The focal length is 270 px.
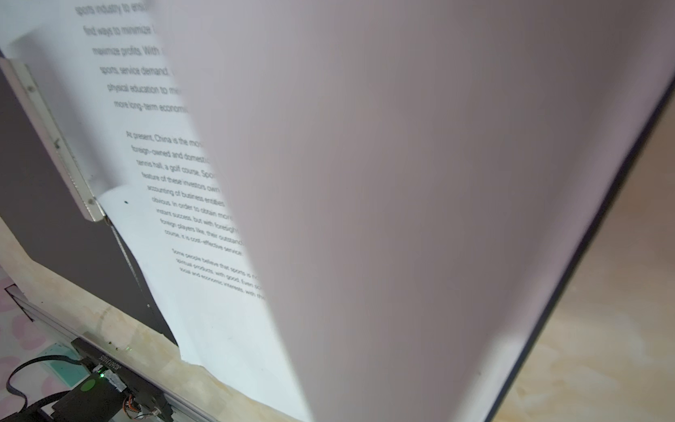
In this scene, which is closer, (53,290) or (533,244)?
(533,244)

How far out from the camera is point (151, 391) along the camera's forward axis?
356 millimetres

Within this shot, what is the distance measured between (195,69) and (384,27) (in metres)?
0.068

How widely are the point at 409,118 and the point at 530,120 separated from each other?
2.9cm

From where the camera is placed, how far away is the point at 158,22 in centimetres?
9.9

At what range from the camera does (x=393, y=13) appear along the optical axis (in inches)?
2.65

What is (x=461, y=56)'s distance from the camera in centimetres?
6.4

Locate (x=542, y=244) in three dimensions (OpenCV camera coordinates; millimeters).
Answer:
(58, 9, 73)

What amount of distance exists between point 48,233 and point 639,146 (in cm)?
39.9

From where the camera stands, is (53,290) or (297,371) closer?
(297,371)

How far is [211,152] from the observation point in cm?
11.5

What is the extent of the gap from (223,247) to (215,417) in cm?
27.1

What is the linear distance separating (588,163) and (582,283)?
0.114ft

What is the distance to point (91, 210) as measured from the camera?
5.80 inches

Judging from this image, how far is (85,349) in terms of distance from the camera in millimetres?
422

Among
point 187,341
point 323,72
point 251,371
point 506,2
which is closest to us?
point 506,2

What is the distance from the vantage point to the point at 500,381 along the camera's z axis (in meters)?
0.100

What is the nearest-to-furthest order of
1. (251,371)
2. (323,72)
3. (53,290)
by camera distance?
(323,72)
(251,371)
(53,290)

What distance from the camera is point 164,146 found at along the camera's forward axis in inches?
5.00

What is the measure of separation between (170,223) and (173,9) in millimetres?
99

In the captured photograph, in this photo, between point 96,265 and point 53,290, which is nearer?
point 96,265

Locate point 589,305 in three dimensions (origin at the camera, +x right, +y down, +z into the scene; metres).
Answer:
(0.075, 0.026, 0.075)

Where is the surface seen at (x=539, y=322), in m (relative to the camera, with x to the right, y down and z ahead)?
(0.066, 0.034, 0.084)
